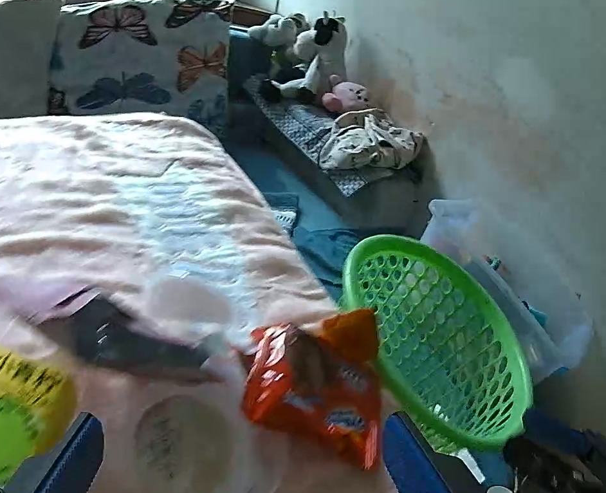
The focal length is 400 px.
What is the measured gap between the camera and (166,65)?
1.036m

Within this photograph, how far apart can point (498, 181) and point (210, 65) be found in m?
0.911

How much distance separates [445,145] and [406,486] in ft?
3.756

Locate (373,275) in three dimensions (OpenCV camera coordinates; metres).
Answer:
(0.087, 0.034, 0.485)

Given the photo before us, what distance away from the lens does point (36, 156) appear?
1.186 feet

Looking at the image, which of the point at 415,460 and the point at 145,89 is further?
the point at 145,89

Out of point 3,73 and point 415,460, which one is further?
point 3,73

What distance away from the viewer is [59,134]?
408 mm

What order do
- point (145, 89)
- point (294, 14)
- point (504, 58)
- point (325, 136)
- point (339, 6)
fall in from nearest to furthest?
1. point (504, 58)
2. point (145, 89)
3. point (325, 136)
4. point (339, 6)
5. point (294, 14)

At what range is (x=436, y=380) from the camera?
52.4cm

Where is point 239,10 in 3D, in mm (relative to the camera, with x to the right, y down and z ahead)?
(-215, -993, 1427)

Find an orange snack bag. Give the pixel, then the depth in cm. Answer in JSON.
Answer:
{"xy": [311, 392], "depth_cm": 23.8}

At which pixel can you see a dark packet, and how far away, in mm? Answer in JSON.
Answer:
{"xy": [125, 335], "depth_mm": 143}

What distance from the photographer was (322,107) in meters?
1.251

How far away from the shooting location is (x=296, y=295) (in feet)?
1.124

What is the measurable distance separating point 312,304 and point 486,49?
39.64 inches

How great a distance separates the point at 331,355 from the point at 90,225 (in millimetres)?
232

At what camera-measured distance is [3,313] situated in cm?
21.3

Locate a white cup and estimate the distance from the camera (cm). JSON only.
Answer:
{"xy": [188, 458], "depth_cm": 17.8}

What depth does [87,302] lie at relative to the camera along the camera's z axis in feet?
0.419

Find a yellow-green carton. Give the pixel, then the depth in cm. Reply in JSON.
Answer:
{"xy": [2, 425], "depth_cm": 12.7}
